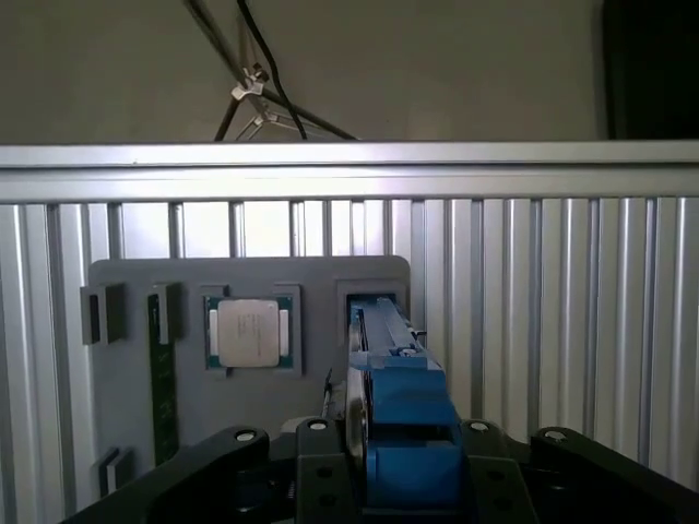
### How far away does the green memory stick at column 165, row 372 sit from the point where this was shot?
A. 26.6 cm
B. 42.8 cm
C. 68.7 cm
A

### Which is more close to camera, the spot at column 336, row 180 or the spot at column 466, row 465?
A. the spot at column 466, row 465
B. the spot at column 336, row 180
A

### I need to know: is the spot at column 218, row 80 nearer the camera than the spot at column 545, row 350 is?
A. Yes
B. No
B

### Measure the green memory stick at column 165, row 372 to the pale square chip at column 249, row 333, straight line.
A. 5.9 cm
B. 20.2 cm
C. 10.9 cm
A

